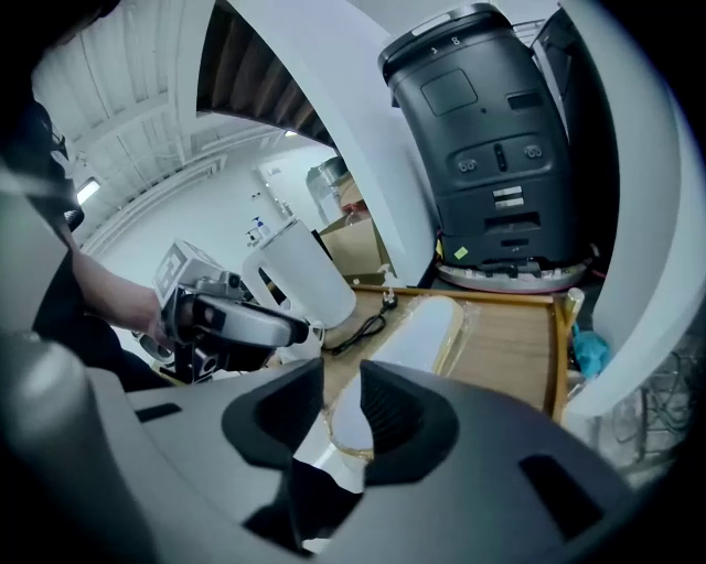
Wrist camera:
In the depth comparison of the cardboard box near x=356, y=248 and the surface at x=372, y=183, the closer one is the surface at x=372, y=183.
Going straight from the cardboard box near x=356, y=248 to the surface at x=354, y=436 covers seventy-six centimetres.
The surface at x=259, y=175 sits two hundred seventy centimetres from the camera.
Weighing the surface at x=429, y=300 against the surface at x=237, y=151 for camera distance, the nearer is the surface at x=429, y=300.
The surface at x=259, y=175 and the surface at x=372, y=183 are three hundred twenty-two centimetres apart.
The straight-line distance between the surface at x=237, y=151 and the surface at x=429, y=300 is three hundred ninety centimetres.
